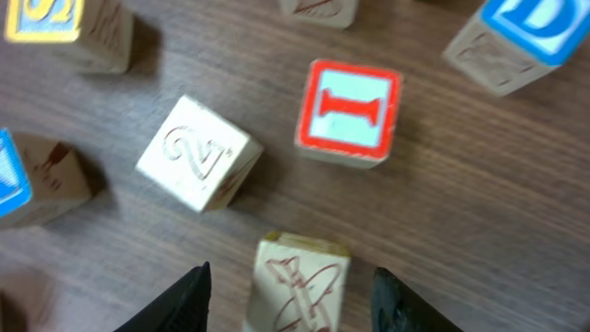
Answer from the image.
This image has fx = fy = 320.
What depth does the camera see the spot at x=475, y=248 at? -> 12.7 cm
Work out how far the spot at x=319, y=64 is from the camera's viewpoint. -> 10.7 cm
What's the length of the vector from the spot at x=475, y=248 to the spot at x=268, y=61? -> 11.5 cm
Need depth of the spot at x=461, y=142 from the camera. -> 13.1 cm
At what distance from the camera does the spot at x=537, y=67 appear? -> 10.4 cm
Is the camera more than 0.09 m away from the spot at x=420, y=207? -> Yes
